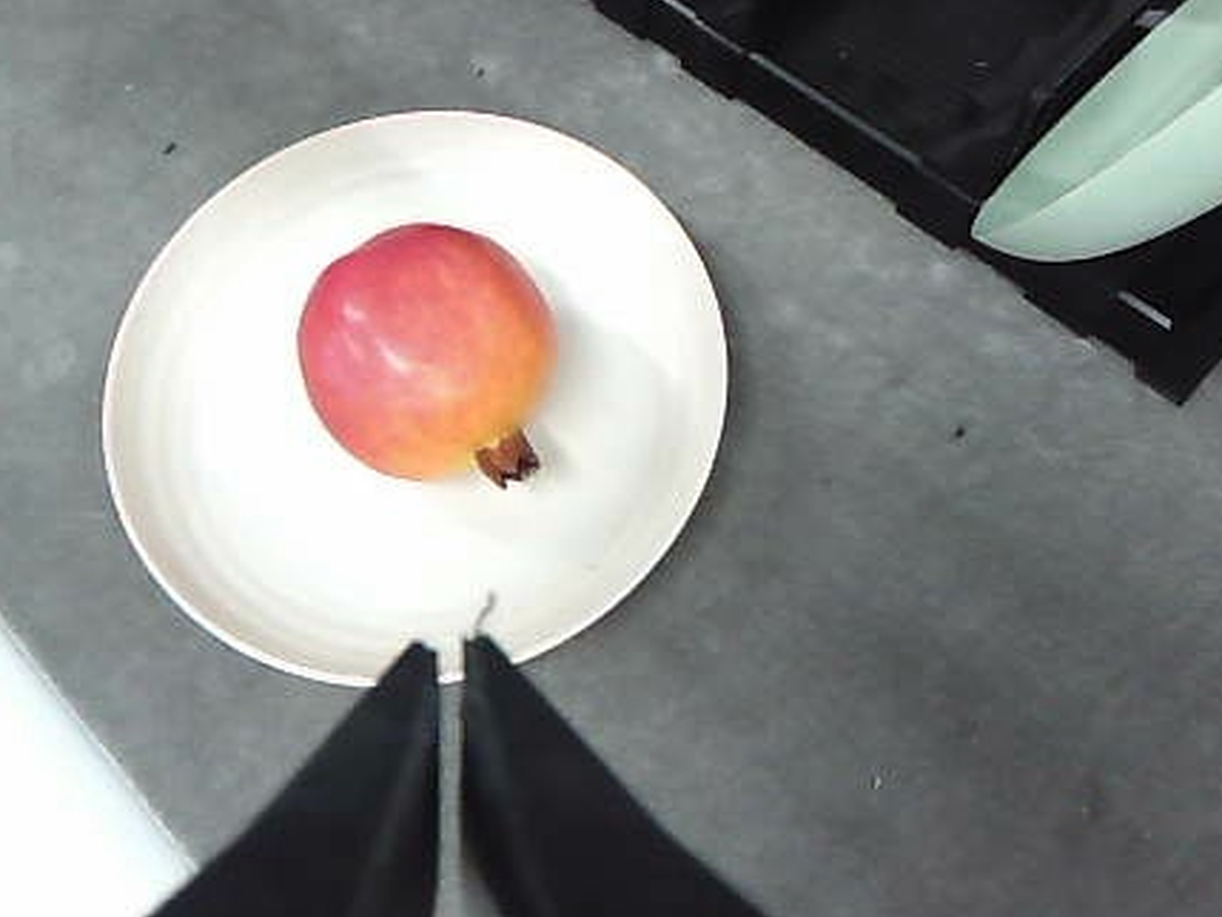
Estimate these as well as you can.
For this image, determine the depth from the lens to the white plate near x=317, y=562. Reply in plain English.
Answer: Roughly 40.9 centimeters.
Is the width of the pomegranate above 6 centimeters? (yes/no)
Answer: Yes.
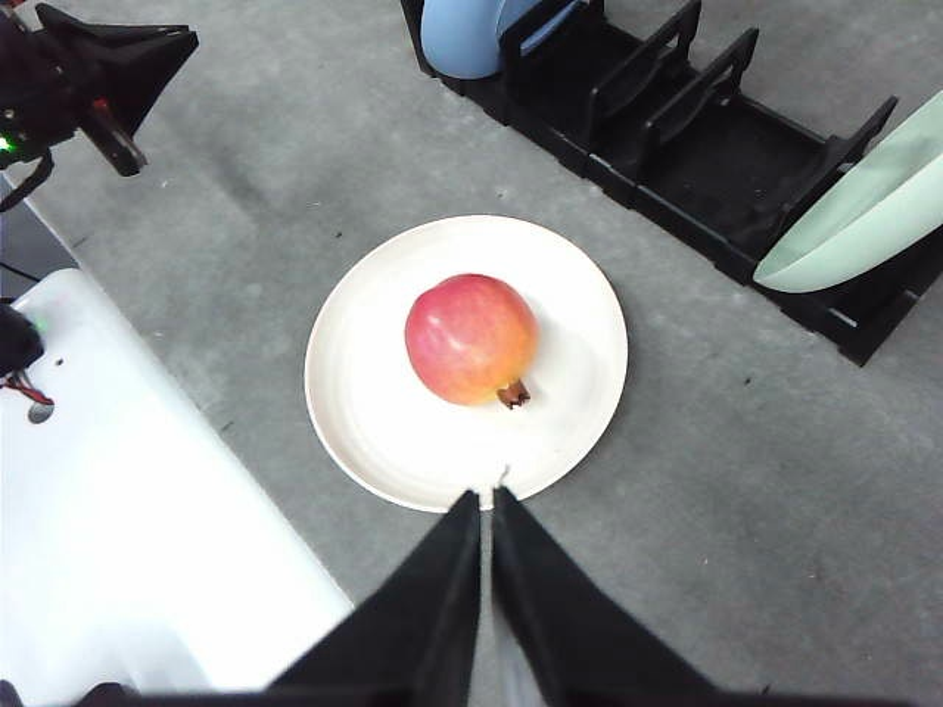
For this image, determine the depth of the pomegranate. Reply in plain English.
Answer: Roughly 37.3 centimeters.
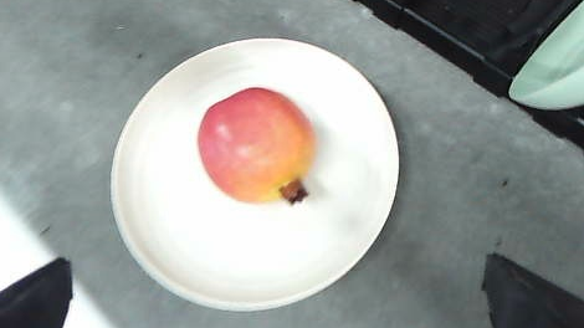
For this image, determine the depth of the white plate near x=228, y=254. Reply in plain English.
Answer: Roughly 38.6 centimeters.
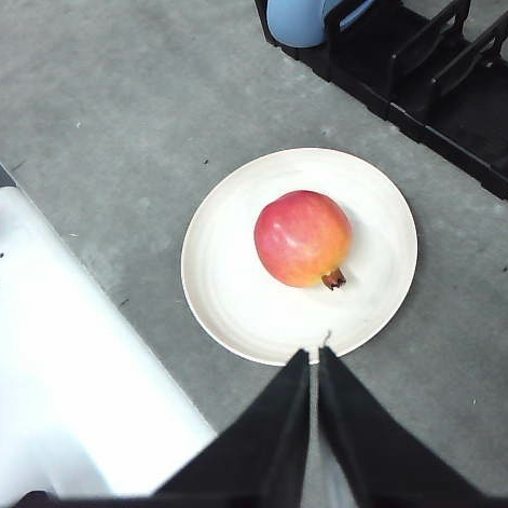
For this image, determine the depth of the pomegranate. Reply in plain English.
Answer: Roughly 37.3 centimeters.
